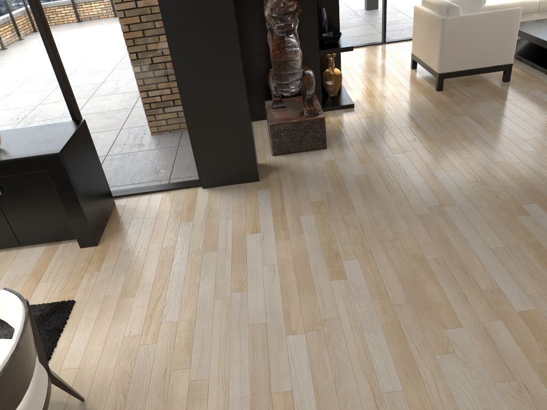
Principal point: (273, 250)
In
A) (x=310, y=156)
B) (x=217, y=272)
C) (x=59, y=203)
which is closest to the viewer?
(x=217, y=272)

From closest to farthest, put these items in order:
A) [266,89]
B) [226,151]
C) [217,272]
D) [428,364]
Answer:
1. [428,364]
2. [217,272]
3. [226,151]
4. [266,89]

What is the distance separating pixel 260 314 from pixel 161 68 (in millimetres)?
2067

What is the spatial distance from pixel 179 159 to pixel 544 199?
2.78 m

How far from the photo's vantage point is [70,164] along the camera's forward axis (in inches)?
125

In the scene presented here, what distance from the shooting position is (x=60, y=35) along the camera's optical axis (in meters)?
3.35

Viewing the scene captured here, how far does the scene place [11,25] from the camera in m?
3.29

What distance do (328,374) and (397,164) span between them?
2.27m

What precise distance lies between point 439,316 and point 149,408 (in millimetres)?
1531

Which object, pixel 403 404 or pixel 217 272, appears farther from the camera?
pixel 217 272

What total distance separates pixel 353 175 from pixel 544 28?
144 inches

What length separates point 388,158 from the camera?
4057 mm

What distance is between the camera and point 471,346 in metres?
2.30

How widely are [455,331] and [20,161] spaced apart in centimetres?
282

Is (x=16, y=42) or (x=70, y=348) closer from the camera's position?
(x=70, y=348)

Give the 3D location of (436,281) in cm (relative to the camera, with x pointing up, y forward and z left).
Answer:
(-18, 271, -94)

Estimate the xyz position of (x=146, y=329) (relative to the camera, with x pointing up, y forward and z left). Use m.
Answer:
(-0.45, 2.67, 0.72)

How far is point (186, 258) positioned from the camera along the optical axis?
3.19 metres

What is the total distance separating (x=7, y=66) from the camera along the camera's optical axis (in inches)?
136

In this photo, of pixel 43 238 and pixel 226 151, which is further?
pixel 226 151

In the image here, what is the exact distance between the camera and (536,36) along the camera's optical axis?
5315mm

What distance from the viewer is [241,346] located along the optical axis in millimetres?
2479

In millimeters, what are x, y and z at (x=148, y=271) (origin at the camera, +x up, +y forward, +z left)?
(-144, 3116, 828)
